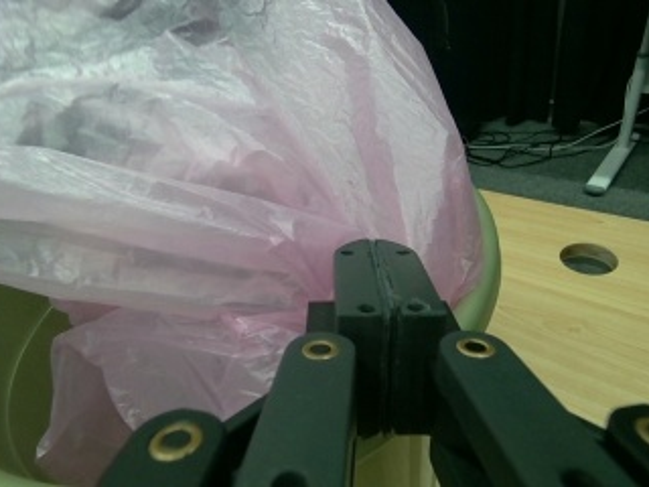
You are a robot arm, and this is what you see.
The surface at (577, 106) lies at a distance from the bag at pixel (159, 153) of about 220 cm.
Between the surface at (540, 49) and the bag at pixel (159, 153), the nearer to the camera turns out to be the bag at pixel (159, 153).
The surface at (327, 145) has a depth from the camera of 15 cm.
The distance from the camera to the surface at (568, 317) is 36 cm.
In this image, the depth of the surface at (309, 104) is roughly 16 cm.
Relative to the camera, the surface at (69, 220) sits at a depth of 12 cm.
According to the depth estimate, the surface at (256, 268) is 13 cm from the camera.
